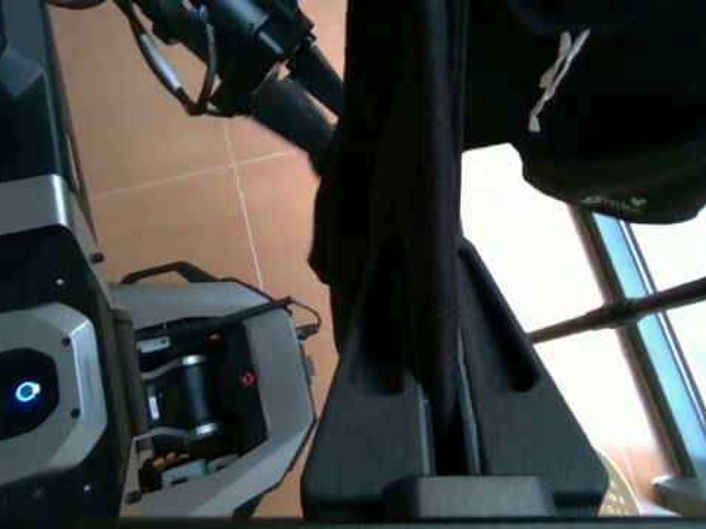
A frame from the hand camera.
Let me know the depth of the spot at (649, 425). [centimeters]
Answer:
Approx. 119.6cm.
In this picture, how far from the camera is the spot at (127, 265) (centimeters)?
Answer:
Approx. 131.3cm.
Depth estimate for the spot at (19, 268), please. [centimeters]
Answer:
Approx. 43.4cm.
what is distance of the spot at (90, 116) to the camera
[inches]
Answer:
Approx. 56.0in.
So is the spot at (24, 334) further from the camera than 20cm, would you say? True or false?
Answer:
True.
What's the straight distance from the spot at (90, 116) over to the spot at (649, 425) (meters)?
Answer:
Approx. 1.777m.
